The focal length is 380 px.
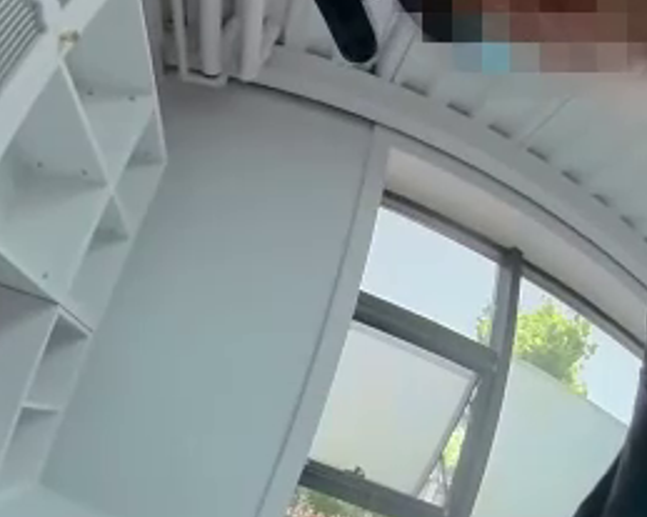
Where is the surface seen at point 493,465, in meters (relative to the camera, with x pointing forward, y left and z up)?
(1.832, -0.937, -0.954)

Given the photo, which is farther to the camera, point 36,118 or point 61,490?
point 61,490

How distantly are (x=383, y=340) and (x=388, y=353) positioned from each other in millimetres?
65

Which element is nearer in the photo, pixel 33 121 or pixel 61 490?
pixel 33 121

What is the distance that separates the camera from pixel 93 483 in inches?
38.82

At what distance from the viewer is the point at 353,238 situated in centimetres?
170.3

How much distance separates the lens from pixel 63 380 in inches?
32.56

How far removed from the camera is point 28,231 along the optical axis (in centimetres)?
72.0

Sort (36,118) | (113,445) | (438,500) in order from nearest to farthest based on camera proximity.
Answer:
(36,118) → (113,445) → (438,500)

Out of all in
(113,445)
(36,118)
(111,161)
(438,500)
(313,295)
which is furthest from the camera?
(438,500)

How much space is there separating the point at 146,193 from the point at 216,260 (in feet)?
1.364

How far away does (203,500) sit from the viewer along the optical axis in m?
1.094

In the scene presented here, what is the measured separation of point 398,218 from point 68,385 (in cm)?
183.7

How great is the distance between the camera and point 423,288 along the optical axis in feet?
6.865

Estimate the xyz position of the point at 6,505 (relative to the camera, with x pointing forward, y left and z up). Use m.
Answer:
(0.493, 0.661, -0.519)

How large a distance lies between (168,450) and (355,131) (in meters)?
1.671

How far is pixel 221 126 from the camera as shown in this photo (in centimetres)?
177.0

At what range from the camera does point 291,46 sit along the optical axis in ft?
6.373

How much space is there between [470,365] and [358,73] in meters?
1.499

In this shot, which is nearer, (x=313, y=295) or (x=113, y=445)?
(x=113, y=445)

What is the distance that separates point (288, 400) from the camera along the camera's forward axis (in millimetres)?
1344

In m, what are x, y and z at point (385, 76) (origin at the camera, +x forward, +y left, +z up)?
(1.996, -0.339, 0.883)

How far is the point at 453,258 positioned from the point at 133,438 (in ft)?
6.100
